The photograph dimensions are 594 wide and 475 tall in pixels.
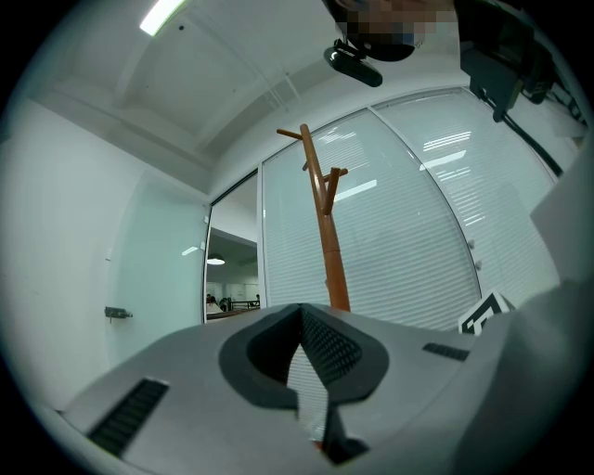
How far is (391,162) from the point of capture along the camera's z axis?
1.975 feet

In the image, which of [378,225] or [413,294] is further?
[378,225]

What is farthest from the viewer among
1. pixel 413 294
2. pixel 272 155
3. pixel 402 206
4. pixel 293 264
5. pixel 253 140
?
pixel 253 140

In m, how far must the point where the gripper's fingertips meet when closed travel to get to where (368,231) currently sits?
0.58

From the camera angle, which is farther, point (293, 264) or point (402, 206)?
point (293, 264)

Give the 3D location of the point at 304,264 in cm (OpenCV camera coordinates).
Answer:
(4.5, 14.9, 71.7)

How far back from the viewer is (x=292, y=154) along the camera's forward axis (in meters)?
0.98

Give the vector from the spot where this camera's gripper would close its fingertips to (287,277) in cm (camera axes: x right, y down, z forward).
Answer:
(-5.7, 17.5, 63.6)

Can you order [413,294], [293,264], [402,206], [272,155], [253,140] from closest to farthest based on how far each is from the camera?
[413,294]
[402,206]
[293,264]
[272,155]
[253,140]

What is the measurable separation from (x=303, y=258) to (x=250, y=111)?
6.022 feet

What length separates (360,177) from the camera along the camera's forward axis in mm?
670

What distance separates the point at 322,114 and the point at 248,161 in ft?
2.64

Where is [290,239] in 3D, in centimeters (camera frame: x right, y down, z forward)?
(-3.0, 2.0, 79.4)

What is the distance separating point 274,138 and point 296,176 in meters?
0.61

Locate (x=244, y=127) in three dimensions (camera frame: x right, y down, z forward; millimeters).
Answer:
(-668, -1411, 1486)

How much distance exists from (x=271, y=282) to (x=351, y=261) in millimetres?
460

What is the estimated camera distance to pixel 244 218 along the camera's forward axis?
2.08 meters

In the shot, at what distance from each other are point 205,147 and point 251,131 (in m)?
0.70

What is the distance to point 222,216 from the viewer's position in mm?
1765

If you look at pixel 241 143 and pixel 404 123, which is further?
pixel 241 143

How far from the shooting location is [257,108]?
1303mm

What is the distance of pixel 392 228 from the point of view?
0.54 meters

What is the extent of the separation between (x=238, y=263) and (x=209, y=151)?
2230 mm

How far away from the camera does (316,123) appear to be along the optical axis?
943 millimetres

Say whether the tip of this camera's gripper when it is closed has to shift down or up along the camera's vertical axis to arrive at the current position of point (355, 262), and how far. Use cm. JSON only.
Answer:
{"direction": "down", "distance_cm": 6.1}

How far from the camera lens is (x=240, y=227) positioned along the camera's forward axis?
2025 mm

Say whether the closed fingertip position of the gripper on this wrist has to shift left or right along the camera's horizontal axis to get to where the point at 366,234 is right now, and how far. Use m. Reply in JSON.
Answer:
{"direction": "right", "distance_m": 0.307}
